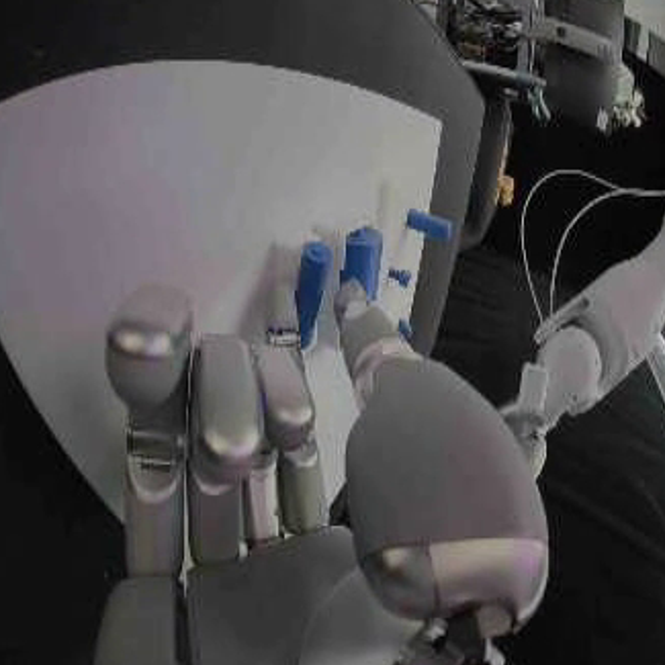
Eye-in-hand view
### Does the gap between the lens and the point at [256, 199] exceed 2 inches? True or false?
True.

### Does the gap between the lens and the point at [99, 205] exceed 1.4 inches? True or false?
True.

### Does the gap between the lens and the point at [355, 240] exceed 3 inches? True or false?
True.

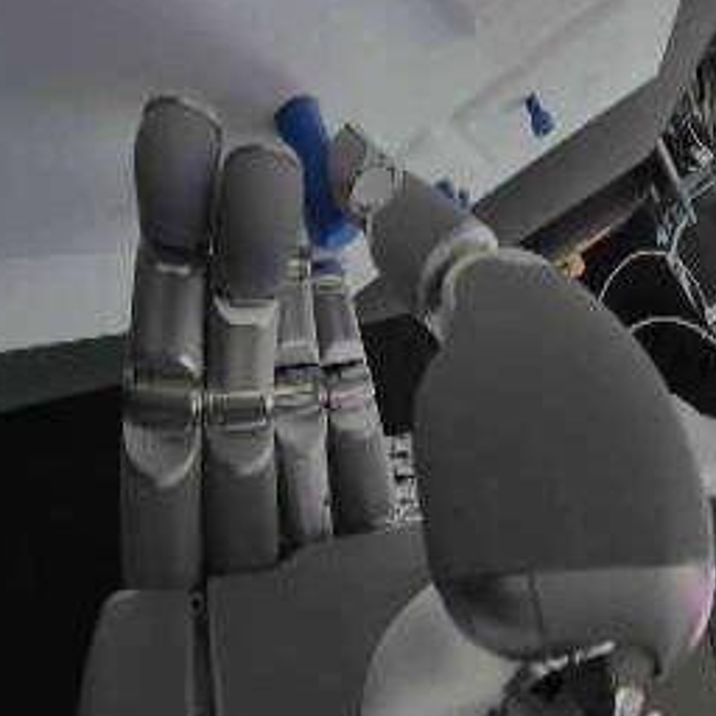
### Does the gap between the lens and the point at [546, 194] exceed 42 inches? True or false?
False.

### Does the gap between the lens and the point at [183, 76] exceed 7 inches? True or false?
False.

### Does the gap between the lens and the point at [499, 102] exceed 10 inches? True or false?
False.

